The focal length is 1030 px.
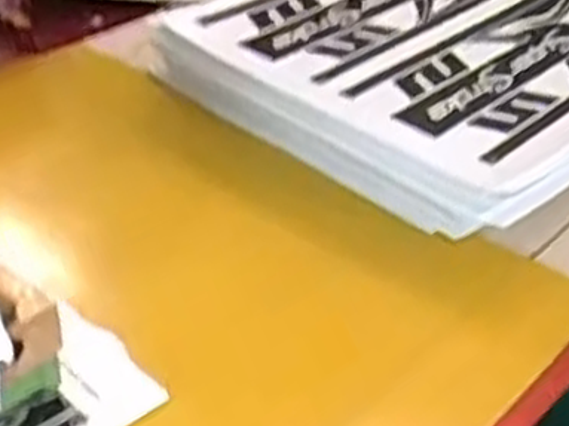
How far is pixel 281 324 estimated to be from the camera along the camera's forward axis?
0.471 metres

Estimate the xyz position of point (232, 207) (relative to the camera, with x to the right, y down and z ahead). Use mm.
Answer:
(-26, -3, 532)

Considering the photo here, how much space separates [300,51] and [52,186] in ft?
0.486

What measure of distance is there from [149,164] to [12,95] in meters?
0.110

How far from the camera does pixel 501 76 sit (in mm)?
541

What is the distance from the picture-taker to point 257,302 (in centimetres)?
48.3

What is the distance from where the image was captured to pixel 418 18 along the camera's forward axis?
1.956 feet

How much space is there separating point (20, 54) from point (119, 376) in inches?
12.09

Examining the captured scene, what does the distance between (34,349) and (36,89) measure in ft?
0.857

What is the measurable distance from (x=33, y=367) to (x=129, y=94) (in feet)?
0.822

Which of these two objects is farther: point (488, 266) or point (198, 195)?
point (198, 195)

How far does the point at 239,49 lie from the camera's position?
1.827 ft

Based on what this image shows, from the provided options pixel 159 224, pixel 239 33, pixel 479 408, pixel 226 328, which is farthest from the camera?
pixel 239 33

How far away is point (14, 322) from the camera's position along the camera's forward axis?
397 mm

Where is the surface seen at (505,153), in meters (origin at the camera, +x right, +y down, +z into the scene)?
(0.104, -0.028, 0.477)

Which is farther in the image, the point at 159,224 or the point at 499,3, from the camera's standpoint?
the point at 499,3

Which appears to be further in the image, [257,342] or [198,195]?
[198,195]

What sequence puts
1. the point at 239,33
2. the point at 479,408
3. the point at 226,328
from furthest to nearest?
the point at 239,33 → the point at 226,328 → the point at 479,408

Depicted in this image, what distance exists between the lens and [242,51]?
0.556 m

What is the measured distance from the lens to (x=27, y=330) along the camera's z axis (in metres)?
0.402

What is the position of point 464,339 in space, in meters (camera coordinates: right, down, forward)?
(0.079, 0.056, 0.450)

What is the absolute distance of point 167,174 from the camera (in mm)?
554

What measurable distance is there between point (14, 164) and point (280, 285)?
0.558 ft
